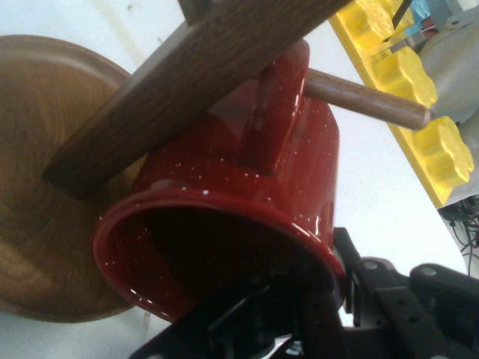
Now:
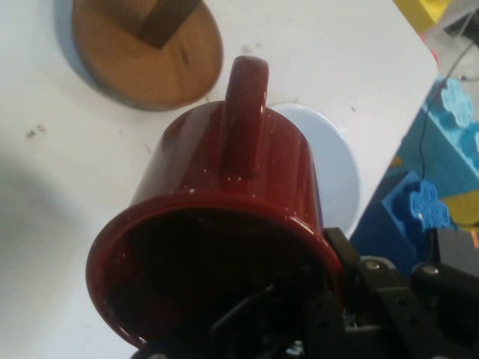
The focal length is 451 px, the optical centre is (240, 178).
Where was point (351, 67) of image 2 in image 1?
hidden
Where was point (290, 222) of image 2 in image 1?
moved
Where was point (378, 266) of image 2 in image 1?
on the gripper
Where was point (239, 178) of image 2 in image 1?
moved
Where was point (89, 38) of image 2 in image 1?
out of view
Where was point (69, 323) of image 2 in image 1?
out of view
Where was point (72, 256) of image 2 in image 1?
out of view
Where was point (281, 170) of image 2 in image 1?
moved
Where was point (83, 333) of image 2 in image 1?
out of view
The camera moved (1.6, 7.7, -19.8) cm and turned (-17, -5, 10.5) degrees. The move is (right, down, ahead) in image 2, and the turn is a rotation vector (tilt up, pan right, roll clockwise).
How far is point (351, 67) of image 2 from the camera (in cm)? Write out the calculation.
Match in image 1: hidden, so can't triangulate
Depth by eye: about 60.4 cm
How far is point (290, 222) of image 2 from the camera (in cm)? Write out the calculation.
Match in image 1: it moved, so can't triangulate
Depth by eye: about 13.6 cm
